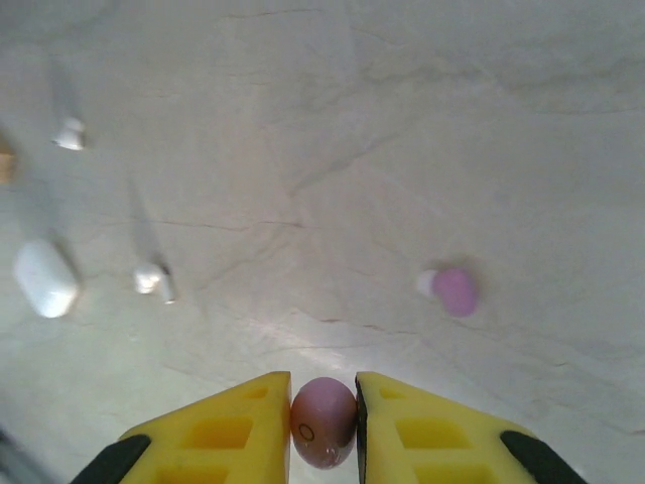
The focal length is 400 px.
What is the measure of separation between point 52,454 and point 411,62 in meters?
0.420

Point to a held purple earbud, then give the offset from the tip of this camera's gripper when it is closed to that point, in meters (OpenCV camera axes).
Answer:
[325,421], offset (0.000, 0.003, -0.009)

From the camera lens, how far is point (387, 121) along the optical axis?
0.189m

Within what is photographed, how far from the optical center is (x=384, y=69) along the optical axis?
187 mm

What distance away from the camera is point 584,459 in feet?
0.541

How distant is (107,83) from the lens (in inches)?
10.75

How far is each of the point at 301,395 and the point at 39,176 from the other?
332 mm

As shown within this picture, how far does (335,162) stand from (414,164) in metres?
0.041

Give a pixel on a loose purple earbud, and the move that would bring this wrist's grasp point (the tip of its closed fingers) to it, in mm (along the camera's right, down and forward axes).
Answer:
[454,290], offset (60, -14, 86)

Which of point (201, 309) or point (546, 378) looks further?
point (201, 309)

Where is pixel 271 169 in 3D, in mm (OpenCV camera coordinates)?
(-26, -41, 220)

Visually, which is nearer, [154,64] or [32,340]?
[154,64]

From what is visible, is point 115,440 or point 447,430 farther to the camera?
point 115,440

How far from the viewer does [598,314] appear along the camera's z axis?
158mm

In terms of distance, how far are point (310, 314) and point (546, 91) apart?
151 millimetres

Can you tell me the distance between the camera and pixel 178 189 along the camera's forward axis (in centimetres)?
25.2

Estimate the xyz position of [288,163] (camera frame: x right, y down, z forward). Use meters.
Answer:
(-0.016, -0.043, 0.215)

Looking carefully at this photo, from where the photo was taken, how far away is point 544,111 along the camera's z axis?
6.30 inches

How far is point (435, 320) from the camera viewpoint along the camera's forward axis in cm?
18.7
